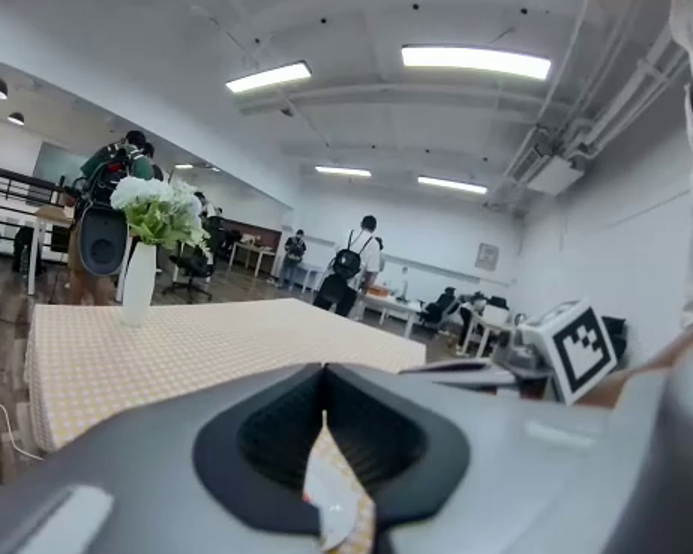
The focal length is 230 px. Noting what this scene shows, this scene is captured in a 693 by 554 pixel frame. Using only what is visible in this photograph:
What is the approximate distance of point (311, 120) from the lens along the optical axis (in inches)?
140.57

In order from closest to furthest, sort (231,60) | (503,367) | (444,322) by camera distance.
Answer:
(503,367) < (231,60) < (444,322)

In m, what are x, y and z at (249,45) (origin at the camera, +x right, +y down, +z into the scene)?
(-1.253, -3.187, 2.003)

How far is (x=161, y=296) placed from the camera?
2287mm

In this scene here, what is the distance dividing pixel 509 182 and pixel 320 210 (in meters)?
4.113

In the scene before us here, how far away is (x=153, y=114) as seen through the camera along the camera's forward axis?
202.0 centimetres

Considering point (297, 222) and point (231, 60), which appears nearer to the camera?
point (231, 60)

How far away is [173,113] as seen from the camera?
7.453 ft

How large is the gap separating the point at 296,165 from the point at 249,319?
18.663ft

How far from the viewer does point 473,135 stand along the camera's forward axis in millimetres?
2978

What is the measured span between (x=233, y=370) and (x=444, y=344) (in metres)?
4.479

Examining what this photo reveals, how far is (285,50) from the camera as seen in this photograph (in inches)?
82.46

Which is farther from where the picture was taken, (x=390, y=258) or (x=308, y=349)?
(x=390, y=258)

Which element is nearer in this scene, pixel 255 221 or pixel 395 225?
pixel 395 225

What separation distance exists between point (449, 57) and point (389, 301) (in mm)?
2408

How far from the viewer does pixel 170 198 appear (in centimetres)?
41.4

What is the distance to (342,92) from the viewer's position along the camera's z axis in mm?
2677

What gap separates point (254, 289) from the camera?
14.016 ft

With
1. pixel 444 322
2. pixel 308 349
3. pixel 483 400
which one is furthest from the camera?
pixel 444 322

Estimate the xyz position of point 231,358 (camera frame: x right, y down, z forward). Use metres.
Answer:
(-0.271, 0.203, 0.497)

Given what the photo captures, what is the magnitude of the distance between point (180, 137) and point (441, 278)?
18.647 feet

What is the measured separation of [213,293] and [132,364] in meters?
3.327

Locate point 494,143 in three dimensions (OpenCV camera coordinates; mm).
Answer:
(2427, -2039, 2971)
